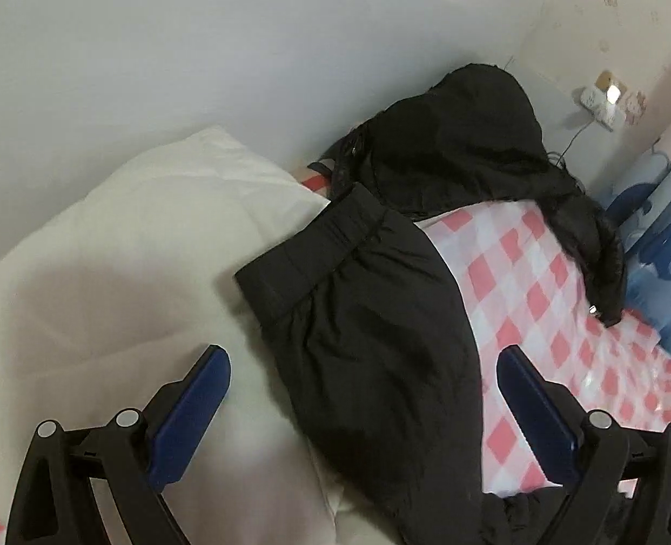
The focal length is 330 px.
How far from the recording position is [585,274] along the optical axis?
0.68m

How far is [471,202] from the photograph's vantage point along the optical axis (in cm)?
46.6

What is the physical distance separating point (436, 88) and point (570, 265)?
0.46 m

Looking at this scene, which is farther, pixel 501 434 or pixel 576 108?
pixel 576 108

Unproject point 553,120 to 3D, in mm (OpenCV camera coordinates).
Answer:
(642, -450, 764)

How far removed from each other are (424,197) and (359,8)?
0.879 ft

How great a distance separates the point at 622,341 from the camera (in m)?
0.66

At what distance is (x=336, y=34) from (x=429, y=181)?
23.4cm

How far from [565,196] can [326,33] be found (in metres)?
0.59

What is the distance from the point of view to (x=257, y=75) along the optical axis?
29.7cm

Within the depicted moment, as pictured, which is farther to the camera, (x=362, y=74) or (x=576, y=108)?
(x=576, y=108)

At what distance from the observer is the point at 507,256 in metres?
0.51

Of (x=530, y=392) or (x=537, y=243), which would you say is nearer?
(x=530, y=392)

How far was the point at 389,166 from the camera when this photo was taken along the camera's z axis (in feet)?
1.45

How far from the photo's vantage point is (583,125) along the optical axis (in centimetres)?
71.6

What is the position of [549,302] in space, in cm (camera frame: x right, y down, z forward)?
(39.6, 6.0, 53.3)

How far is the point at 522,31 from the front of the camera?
62.9 cm

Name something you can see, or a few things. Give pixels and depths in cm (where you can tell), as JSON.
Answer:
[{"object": "pink-and-white checked bed cover", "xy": [526, 293], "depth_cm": 51.3}, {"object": "white pillow", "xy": [110, 282]}]
